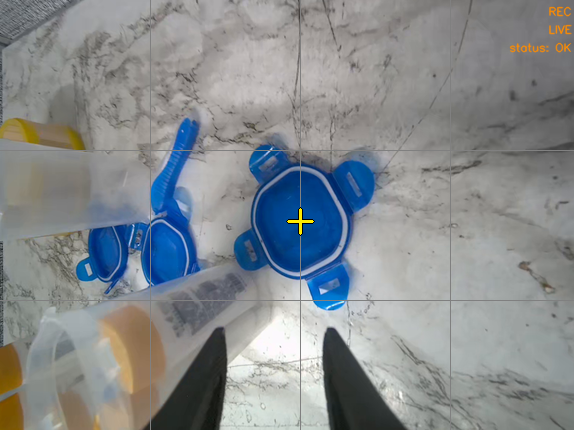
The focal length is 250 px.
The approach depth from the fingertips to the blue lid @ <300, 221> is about 0.118 metres.
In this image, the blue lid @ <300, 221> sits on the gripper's right.
